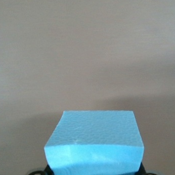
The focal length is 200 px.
the blue block near <93, 144> compared to the spot at pixel <165, 52>, nearer: the blue block near <93, 144>
the spot at pixel <9, 171> depth value: 10.4 in
spatial distance the blue block near <93, 144> to the spot at pixel <29, 1>: 8.2 in
range to the spot at pixel <112, 49>: 10.2 in
the spot at pixel <29, 1> z-depth: 10.0 in
viewer distance to the spot at pixel <160, 20>: 10.1 in
viewer distance to the spot at pixel <94, 33>: 10.1 in
depth to the spot at pixel <54, 146>: 4.7 in
